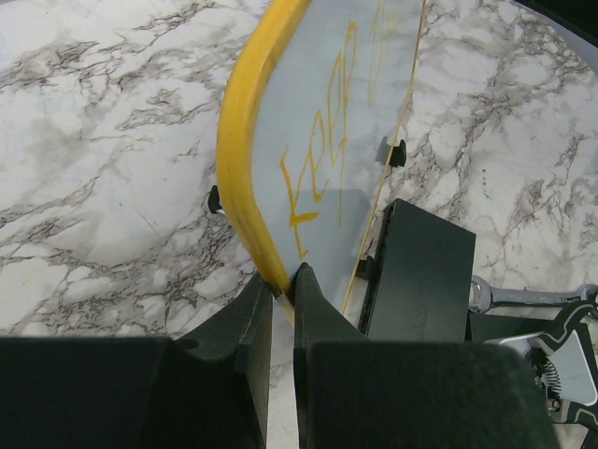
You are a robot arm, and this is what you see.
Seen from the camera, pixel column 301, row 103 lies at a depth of 3.9 inches.
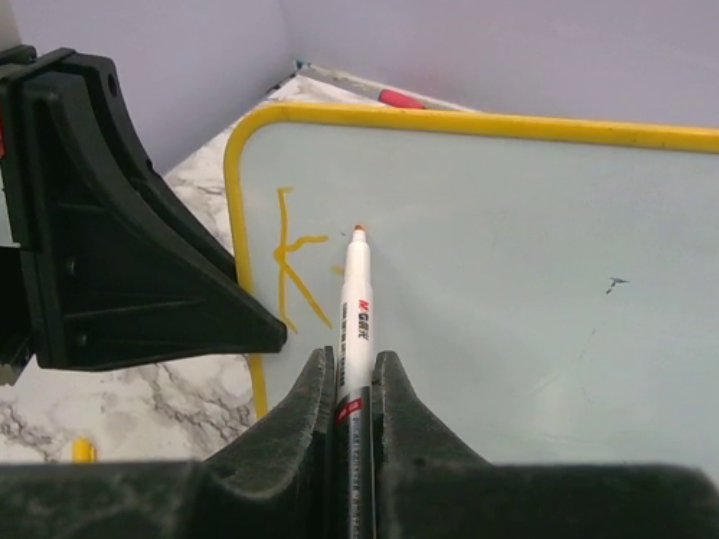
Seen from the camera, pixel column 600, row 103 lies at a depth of 21.0 inches.
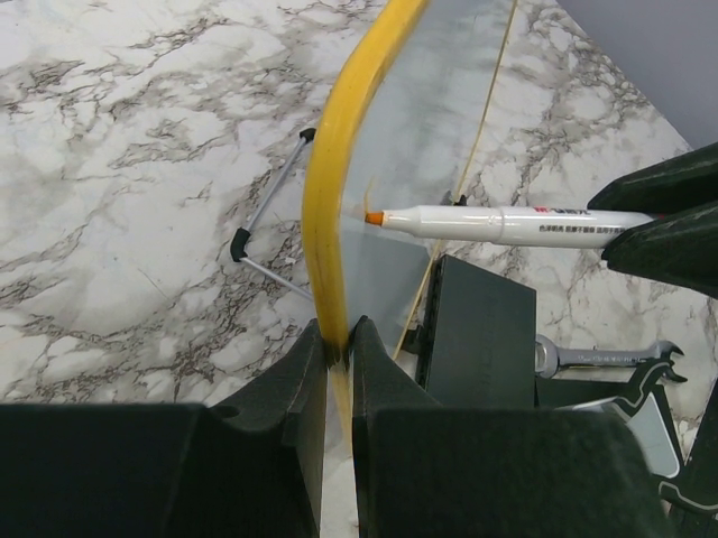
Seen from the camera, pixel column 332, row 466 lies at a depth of 12.2 inches.
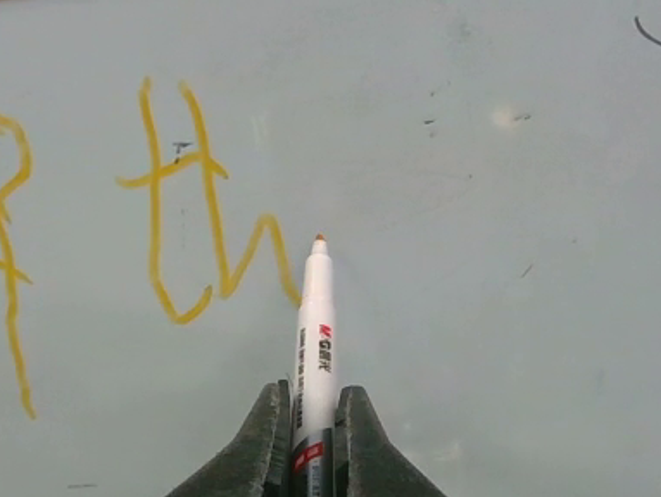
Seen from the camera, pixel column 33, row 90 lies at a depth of 7.7 inches.
